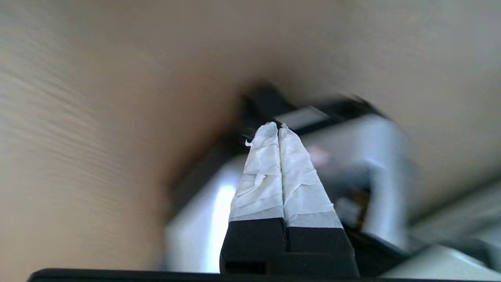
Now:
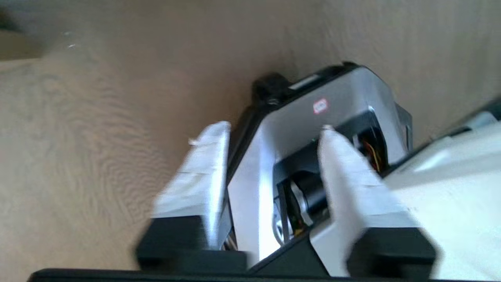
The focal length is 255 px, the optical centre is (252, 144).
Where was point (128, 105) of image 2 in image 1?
[66, 88]
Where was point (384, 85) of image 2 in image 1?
[399, 137]
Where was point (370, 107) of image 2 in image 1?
[375, 161]
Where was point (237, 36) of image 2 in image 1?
[234, 23]
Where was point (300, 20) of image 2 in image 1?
[319, 19]
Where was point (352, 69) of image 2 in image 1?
[367, 114]
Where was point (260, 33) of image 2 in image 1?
[265, 26]
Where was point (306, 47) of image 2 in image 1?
[318, 53]
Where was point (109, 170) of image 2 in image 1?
[31, 164]
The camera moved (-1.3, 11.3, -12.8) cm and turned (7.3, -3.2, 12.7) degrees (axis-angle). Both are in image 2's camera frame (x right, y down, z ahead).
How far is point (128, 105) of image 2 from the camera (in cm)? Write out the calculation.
Same point in image 1: (66, 88)
Lens distortion: small
Without the rotation = (66, 88) rotated by (-7.3, 3.2, -12.7) degrees = (85, 161)
Disparity in y = 161 − 105 = 56 px
Pixels from centre = 161 − 144 = 17 px
Depth = (focal length × move down − pixels from centre × move ahead) / disparity = (255 × 11.3 − 17 × (-12.8)) / 56 = (2881.5 − (-217.6)) / 56 = 3099.1 / 56 = 55.3 cm
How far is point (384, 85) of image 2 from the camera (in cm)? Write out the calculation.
Same point in image 1: (399, 137)
Lens distortion: small
Without the rotation = (399, 137) rotated by (-7.3, 3.2, -12.7) degrees = (416, 135)
Disparity in y = 135 − 85 = 50 px
Pixels from centre = 135 − 144 = -9 px
Depth = (focal length × move down − pixels from centre × move ahead) / disparity = (255 × 11.3 − (-9) × (-12.8)) / 50 = (2881.5 − 115.2) / 50 = 2766.3 / 50 = 55.3 cm
